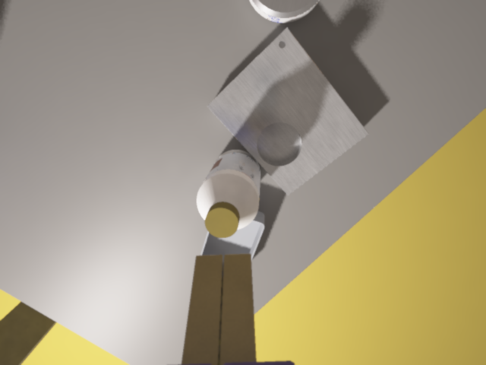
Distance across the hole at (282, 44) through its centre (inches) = 0.3
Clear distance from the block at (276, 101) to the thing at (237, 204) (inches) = 0.2
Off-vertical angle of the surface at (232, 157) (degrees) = 0
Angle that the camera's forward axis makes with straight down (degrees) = 21
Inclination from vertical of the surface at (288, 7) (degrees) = 90
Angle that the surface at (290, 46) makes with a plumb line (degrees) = 90
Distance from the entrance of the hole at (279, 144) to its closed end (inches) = 0.7
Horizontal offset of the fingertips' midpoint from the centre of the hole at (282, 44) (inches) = 4.5
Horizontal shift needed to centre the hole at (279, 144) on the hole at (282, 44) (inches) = 4.2
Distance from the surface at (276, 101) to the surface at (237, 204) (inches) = 5.1
